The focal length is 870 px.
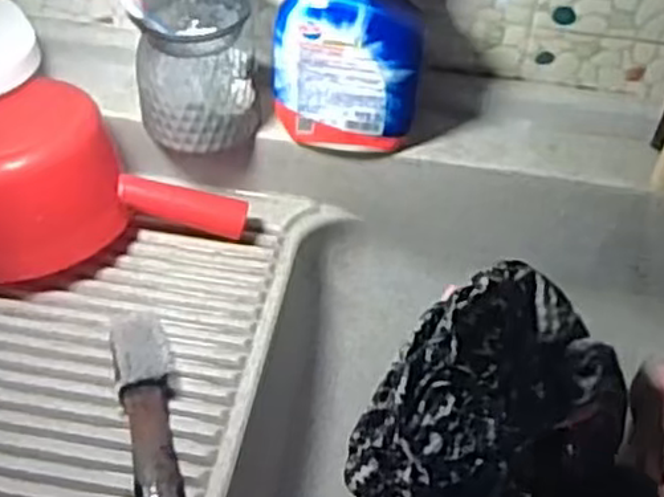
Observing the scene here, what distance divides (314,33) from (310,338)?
0.274 meters

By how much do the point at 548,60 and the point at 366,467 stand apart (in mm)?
451

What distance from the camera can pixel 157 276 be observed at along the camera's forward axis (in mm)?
755

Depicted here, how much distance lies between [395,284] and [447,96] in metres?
0.190

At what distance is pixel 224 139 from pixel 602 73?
0.343 metres

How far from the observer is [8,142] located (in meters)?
0.701

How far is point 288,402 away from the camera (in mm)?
749

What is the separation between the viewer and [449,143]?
0.795m

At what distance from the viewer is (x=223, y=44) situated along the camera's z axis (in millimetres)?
723

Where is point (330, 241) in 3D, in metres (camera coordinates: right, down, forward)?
(-0.001, -0.006, 0.853)

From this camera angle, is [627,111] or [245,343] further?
[627,111]

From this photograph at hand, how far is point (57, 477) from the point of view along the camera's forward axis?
60.3 centimetres

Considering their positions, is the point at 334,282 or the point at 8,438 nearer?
the point at 8,438

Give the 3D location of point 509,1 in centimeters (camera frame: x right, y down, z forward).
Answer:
(15.2, -21.1, 75.7)

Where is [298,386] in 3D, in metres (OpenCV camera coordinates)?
(-0.030, 0.125, 0.786)

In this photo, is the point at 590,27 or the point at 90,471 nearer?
the point at 90,471

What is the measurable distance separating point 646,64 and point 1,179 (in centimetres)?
54.8

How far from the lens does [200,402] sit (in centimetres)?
65.0

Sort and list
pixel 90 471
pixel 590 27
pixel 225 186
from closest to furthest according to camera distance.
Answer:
1. pixel 90 471
2. pixel 590 27
3. pixel 225 186

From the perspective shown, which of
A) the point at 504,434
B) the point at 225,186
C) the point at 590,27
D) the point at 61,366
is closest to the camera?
the point at 504,434

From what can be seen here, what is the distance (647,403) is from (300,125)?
36.8cm

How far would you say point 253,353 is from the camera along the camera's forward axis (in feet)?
2.286

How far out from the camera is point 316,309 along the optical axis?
2.737 feet
